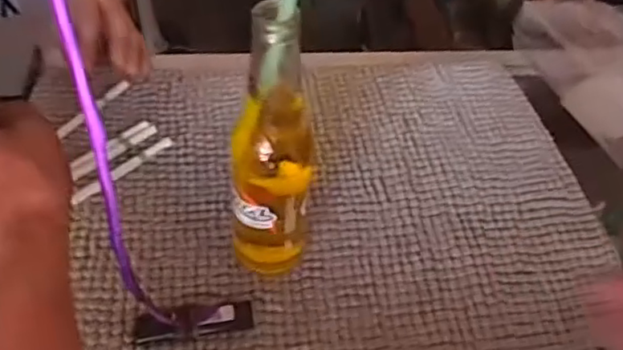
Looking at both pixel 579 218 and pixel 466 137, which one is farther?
pixel 466 137

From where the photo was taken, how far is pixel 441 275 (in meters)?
0.479

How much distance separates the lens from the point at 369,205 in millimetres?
525

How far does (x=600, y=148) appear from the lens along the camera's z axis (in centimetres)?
57.4

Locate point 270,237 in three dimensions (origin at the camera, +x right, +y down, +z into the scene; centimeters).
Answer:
(-2.8, 4.3, 43.4)

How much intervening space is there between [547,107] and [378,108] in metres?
0.173

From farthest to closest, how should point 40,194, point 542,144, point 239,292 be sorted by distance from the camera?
point 542,144 → point 239,292 → point 40,194

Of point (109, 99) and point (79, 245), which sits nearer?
point (79, 245)

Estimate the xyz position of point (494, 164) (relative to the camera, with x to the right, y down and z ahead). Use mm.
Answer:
(168, -9, 563)

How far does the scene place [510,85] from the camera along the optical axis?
63.3 cm

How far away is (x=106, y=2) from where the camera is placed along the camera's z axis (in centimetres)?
56.1

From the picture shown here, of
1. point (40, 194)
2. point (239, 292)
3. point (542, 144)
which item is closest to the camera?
point (40, 194)

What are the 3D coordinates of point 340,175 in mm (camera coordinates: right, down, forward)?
(25, 0, 545)

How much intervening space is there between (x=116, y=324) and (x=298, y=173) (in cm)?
17.2

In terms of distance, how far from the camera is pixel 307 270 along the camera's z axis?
1.573 ft

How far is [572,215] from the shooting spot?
522mm

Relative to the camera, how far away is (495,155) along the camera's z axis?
22.50 inches

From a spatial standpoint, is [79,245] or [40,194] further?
[79,245]

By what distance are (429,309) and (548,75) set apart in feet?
1.011

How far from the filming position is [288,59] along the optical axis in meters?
0.355

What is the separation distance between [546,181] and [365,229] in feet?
0.572

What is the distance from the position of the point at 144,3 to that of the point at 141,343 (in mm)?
1983

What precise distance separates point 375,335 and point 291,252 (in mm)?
86
